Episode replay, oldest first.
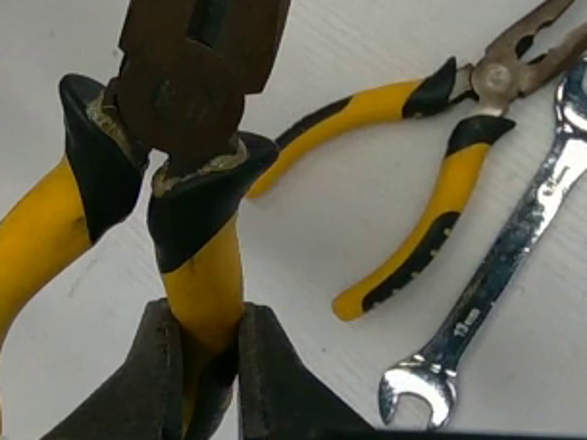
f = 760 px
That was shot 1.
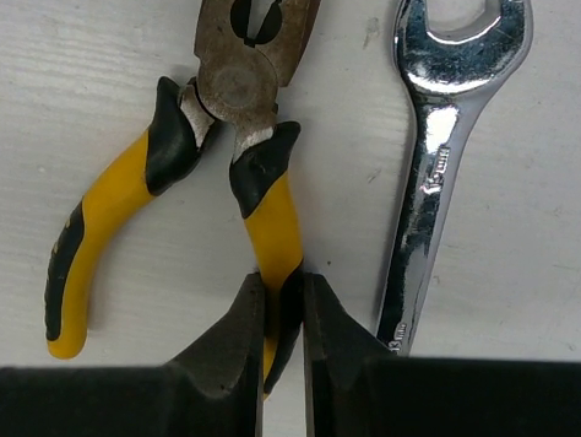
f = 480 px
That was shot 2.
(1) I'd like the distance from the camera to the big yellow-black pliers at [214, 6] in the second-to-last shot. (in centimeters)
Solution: 9.9 cm
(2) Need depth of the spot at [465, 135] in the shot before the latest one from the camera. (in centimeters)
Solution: 28.2 cm
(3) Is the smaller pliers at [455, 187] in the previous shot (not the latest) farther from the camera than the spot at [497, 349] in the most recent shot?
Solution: yep
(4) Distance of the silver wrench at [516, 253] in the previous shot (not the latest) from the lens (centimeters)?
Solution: 28.5 cm
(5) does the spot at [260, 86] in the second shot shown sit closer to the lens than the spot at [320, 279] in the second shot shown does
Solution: yep
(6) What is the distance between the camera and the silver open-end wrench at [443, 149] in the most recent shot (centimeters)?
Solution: 12.7 cm
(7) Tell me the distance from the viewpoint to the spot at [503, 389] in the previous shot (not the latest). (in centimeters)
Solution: 28.7 cm
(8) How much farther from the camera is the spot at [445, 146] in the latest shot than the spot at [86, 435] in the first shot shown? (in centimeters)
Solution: 4.5 cm
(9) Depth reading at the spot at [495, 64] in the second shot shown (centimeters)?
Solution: 11.4 cm
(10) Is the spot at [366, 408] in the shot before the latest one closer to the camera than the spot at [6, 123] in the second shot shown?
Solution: nope
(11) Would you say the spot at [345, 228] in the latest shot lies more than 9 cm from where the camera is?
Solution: yep
